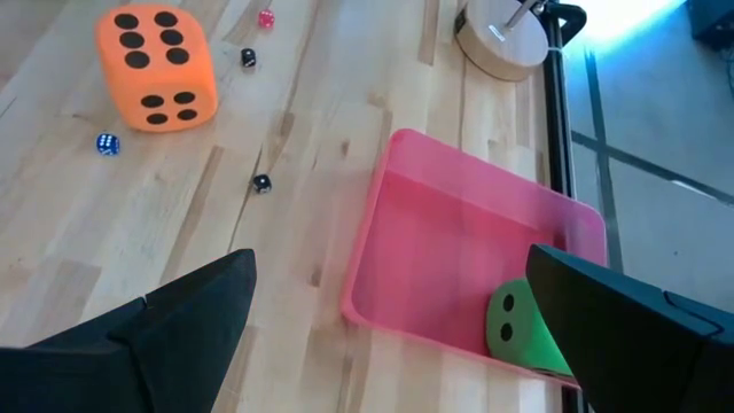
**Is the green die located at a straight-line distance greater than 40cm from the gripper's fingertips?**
no

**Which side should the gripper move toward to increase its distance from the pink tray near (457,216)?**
left

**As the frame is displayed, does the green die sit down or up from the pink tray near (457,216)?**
down

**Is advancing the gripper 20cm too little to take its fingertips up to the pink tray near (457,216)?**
yes

